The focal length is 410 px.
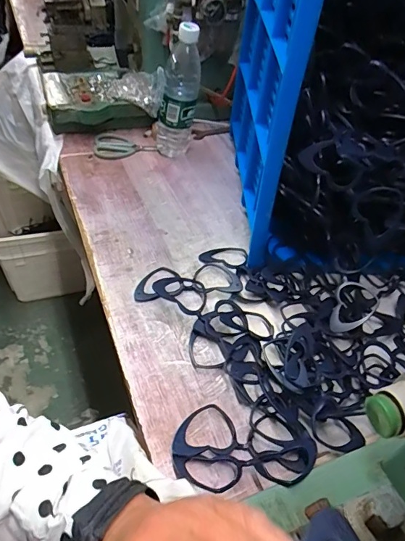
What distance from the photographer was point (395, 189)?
48.9 centimetres

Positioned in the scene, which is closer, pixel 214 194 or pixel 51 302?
pixel 214 194

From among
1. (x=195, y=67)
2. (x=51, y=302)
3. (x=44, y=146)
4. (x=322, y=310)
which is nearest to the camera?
(x=322, y=310)

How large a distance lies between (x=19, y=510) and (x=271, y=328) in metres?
0.37

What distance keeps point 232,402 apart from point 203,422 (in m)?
0.04

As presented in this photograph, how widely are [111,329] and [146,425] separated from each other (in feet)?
0.46

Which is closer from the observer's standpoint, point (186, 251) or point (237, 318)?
point (237, 318)

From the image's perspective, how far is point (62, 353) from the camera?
130.4 cm

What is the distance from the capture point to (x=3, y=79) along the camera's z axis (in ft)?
3.57

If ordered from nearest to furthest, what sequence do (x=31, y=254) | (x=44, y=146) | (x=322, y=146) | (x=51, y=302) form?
1. (x=322, y=146)
2. (x=44, y=146)
3. (x=31, y=254)
4. (x=51, y=302)

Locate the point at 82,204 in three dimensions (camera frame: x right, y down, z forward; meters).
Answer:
(-0.201, -0.110, 0.704)

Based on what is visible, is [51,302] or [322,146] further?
[51,302]

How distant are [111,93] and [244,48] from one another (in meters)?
0.27

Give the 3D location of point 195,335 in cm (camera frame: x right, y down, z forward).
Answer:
(-1.0, 8.6, 54.3)

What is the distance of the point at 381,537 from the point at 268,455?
20.7 centimetres

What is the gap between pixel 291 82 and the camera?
1.446 feet

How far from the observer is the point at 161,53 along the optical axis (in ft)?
2.68

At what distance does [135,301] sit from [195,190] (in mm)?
289

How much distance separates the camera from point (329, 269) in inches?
25.42

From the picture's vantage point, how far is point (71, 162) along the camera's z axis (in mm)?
791

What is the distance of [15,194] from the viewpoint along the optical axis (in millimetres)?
1554

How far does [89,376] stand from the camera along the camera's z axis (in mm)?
1609

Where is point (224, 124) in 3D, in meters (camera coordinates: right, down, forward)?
(0.051, -0.332, 0.958)
